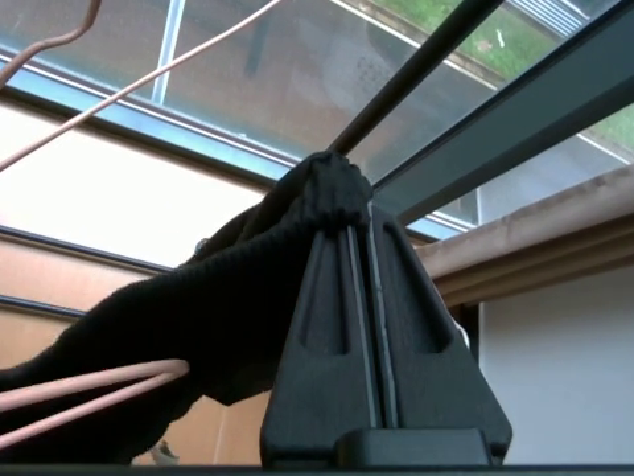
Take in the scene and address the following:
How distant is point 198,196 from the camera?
4.317 ft

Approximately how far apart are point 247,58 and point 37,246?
74.6cm

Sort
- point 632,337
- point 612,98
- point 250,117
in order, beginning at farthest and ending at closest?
point 250,117, point 632,337, point 612,98

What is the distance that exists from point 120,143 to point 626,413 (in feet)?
4.97

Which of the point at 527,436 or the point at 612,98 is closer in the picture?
the point at 612,98

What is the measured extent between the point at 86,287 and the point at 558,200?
3.926 ft

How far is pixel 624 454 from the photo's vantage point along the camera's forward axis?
3.210 ft

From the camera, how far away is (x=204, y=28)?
1147mm

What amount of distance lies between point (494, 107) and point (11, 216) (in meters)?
1.24

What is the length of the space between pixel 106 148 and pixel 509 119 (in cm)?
108.7

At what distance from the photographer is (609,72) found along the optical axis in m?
0.78

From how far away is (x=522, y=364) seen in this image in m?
1.28

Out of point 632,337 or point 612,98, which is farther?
point 632,337

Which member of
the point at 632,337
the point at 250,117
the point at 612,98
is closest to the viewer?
the point at 612,98

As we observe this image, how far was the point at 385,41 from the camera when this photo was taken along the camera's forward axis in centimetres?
105.1

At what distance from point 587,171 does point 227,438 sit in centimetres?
118.7

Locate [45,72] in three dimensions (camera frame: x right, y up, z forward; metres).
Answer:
(-0.765, 0.468, 1.200)

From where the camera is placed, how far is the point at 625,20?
78.5 cm

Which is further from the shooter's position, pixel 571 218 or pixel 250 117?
pixel 250 117

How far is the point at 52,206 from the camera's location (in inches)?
44.23

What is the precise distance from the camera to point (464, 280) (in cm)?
131.0

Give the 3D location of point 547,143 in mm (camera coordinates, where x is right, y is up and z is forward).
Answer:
(503, 206, 913)

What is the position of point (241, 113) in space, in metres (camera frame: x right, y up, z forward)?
(-0.246, 0.407, 1.389)
